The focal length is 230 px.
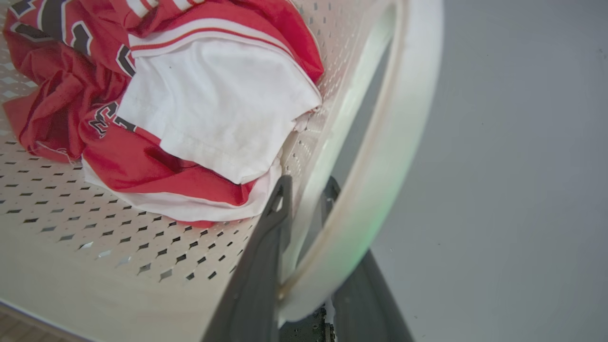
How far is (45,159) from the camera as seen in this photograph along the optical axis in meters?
0.208

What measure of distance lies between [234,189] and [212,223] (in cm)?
3.6

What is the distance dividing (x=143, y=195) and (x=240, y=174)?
0.279 ft

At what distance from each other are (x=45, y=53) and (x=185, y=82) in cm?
16.6

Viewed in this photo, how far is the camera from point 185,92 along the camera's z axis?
0.192 meters

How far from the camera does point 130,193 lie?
201mm

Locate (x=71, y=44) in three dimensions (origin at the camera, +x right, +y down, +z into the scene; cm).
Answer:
(-21.7, -11.5, 21.0)

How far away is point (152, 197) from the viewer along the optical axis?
202 millimetres

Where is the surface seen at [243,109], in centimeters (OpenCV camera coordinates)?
(-5.1, -5.0, 20.2)

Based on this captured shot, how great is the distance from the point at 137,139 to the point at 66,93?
0.096m

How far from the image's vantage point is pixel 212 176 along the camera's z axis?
206 millimetres

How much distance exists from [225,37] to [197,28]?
0.025 metres

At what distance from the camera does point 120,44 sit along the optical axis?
0.212m

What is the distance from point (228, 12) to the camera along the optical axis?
7.27 inches

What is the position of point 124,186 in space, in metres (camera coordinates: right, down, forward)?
(-0.153, 0.017, 0.198)

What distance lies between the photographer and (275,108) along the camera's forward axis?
0.676ft

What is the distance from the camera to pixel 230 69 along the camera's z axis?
0.193m

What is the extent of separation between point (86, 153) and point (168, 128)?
9.1 cm
